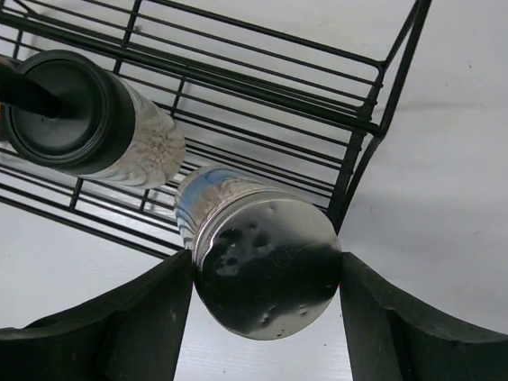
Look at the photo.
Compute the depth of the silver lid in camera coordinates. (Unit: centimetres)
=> 13 cm.
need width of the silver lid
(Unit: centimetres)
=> 6 cm.
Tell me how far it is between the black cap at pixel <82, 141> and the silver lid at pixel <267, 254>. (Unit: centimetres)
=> 12 cm.
